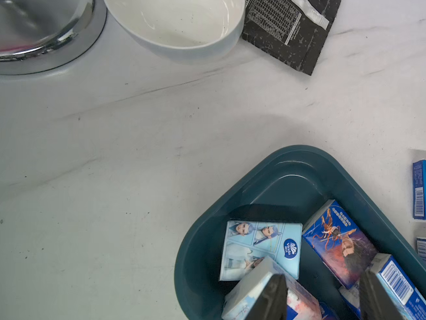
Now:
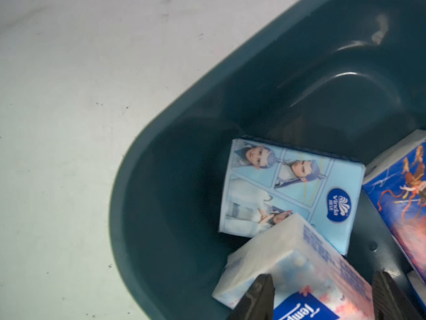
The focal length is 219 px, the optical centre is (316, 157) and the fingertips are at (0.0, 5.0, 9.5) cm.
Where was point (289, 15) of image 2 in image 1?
[259, 165]
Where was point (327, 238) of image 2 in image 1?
[285, 269]
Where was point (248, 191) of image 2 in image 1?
[238, 249]
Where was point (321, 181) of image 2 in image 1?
[279, 236]
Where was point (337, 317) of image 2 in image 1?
[297, 314]
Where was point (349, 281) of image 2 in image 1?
[301, 292]
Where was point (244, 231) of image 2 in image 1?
[235, 276]
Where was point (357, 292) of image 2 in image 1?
[306, 298]
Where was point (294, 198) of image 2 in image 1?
[265, 249]
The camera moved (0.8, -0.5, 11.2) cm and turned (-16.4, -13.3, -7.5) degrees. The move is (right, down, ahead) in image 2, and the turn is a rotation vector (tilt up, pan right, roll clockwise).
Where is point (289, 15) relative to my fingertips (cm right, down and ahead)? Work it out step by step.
Match in image 1: (259, 165)
Lens distortion: small, but non-square pixels can throw off triangulation
Depth by eye ≈ 7.6 cm
Right of the camera ≈ -1.0 cm
Down from the camera ≈ -4.6 cm
Offset = (right, down, depth) − fingertips = (-1.0, -4.6, 7.6) − (0.0, 5.0, 9.5) = (-1.0, -9.6, -1.9) cm
Between the fingers? no
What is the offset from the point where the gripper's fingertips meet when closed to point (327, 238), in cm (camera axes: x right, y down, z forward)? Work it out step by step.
Match in image 1: (285, 269)
Lens distortion: small, but non-square pixels can throw off triangulation
Depth by eye ≈ 12.0 cm
Right of the camera ≈ 0.6 cm
Down from the camera ≈ 4.2 cm
Offset = (right, down, depth) − fingertips = (0.6, 4.2, 12.0) − (0.0, 5.0, 9.5) = (0.6, -0.8, 2.5) cm
Between the fingers? no
